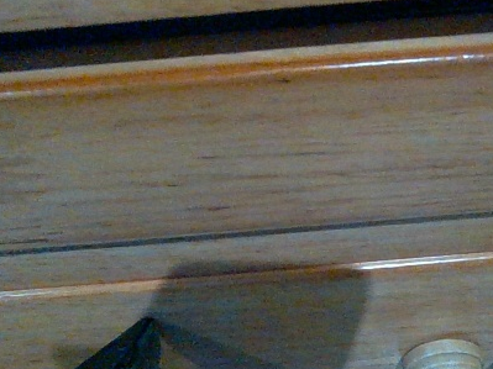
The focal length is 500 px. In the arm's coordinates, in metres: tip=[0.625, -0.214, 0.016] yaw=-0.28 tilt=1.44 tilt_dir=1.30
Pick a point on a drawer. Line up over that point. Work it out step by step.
Drawer: at (287, 143)
Spot straight below the gripper: (353, 340)
Gap right in the image ≈ -0.010 m
Gap up in the image ≈ -0.003 m
Image right, in the arm's axes = (cos(yaw), sin(yaw)) = (cos(-0.28), sin(-0.28)) = (0.961, -0.276)
Image up, in the arm's axes = (-sin(yaw), cos(yaw)) = (0.276, 0.961)
Move = gap right × image right + gap up × image up = -0.010 × (0.961, -0.276) + (-0.003) × (0.276, 0.961) = (-0.010, 0.000) m
Target = tip + move = (0.625, -0.214) + (-0.010, 0.000) = (0.615, -0.214) m
Length of the move = √((-0.010)² + 0.000²) = 0.010 m
Already lined up (within 0.02 m)? 0.010 < 0.02, so yes
